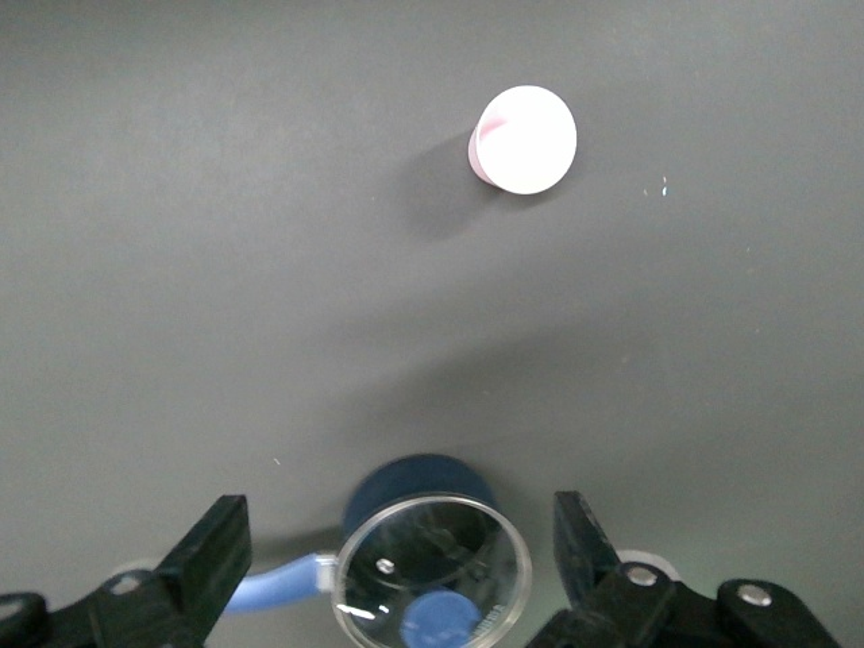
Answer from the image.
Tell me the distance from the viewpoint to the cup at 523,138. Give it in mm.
roughly 382 mm
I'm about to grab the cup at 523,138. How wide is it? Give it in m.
roughly 0.07 m
